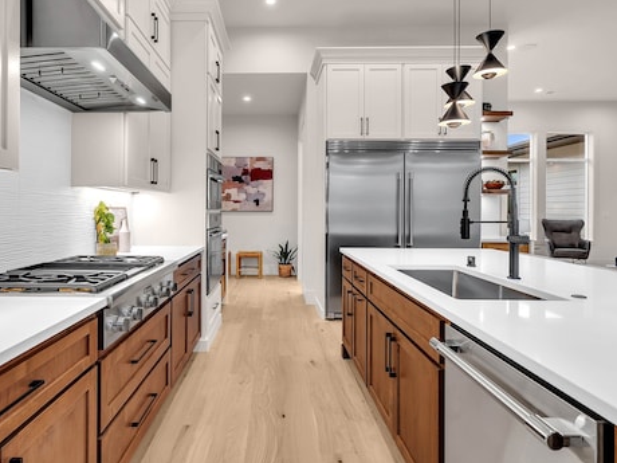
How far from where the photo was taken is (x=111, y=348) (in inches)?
58.3

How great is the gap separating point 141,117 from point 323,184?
2389 millimetres

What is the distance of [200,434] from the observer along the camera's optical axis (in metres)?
2.17

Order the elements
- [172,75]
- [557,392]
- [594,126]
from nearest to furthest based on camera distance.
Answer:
1. [557,392]
2. [172,75]
3. [594,126]

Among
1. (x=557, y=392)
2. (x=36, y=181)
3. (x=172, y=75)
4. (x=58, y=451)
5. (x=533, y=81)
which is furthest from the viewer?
(x=533, y=81)

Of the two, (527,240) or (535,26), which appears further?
(535,26)

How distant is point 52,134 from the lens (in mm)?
2167

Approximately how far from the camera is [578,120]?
9.15m

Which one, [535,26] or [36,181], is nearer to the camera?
[36,181]

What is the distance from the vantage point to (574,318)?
4.03ft

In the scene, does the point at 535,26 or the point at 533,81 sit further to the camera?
the point at 533,81

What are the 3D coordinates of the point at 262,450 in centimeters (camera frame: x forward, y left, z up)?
(206, 23, -105)

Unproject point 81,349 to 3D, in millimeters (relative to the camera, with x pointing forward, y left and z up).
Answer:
(1249, 698, -361)

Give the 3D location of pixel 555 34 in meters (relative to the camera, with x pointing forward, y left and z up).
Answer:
(5.78, -3.19, 2.58)

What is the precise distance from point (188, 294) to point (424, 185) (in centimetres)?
288

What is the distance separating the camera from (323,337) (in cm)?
394

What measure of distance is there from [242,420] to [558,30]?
19.9 feet

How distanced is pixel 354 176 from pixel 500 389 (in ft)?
12.1

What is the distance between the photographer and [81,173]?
2.38 meters

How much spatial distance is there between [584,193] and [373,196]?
6788 mm

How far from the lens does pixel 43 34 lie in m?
1.44

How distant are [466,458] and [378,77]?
4068mm

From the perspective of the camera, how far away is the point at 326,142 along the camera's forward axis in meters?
4.58
